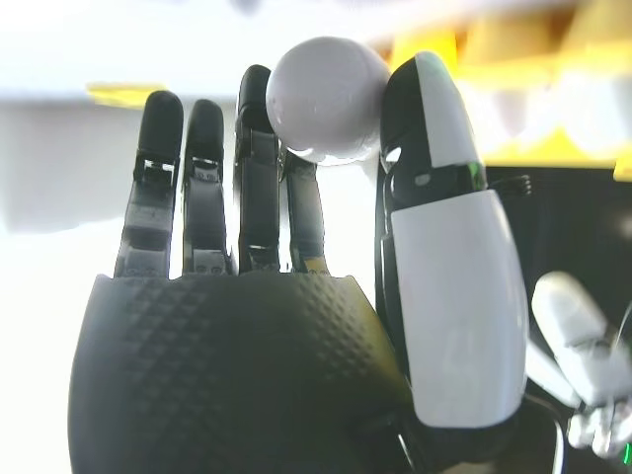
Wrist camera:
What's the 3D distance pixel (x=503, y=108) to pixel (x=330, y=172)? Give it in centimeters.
35.2 centimeters.
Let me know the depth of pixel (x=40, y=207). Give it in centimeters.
30.8 centimeters.
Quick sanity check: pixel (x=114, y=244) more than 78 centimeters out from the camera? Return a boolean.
False
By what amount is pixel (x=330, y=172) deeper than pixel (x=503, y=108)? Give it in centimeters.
34.1 centimeters.
